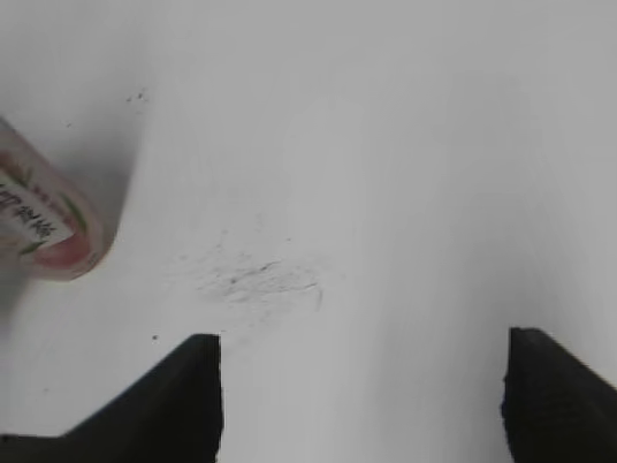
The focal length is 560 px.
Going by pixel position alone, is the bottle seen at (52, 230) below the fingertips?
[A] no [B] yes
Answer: [A]
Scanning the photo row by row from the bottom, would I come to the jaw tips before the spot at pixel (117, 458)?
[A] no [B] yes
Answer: [A]
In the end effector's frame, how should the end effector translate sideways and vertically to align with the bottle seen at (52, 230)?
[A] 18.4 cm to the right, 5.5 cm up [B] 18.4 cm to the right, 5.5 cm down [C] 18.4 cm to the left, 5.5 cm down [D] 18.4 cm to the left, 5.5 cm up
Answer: [C]
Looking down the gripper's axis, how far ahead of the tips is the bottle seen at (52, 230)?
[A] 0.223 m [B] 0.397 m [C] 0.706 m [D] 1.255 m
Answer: [A]
